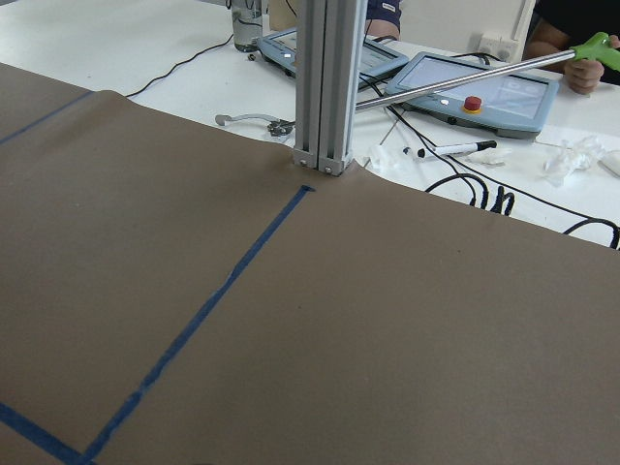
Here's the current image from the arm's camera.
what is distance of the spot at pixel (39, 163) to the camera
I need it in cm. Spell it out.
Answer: fifty-five centimetres
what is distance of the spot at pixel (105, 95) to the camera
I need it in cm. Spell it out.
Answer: sixty-eight centimetres
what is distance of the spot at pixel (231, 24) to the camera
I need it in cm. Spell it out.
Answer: one hundred nineteen centimetres
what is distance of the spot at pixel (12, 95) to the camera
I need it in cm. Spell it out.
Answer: sixty-eight centimetres
